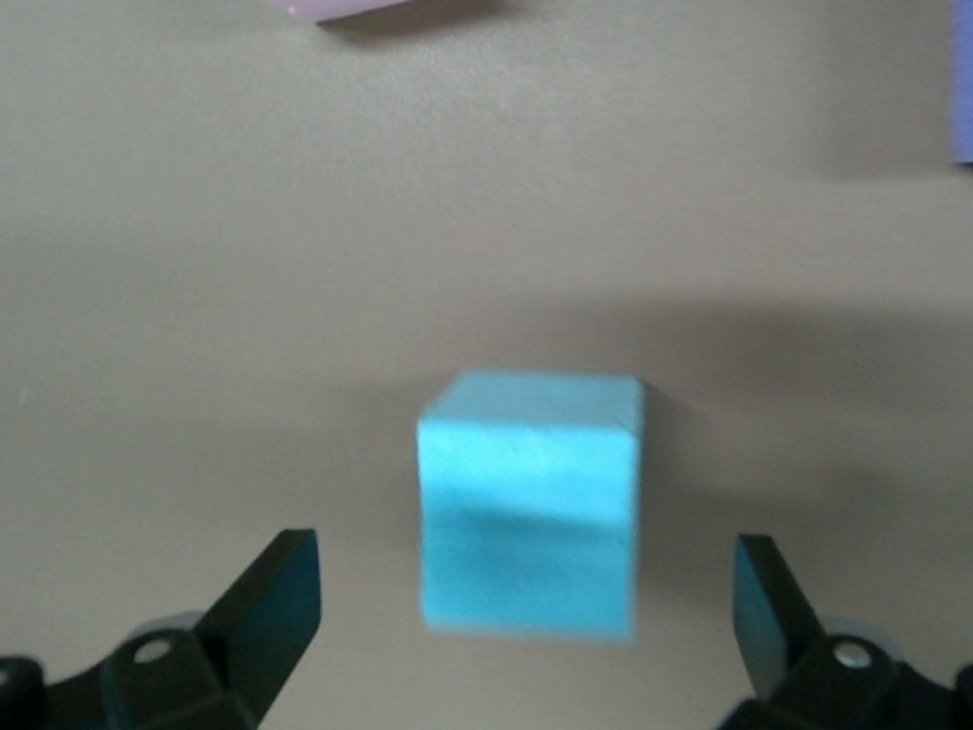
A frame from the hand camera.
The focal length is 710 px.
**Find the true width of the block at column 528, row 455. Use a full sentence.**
The breadth of the block at column 528, row 455 is about 2.4 inches.

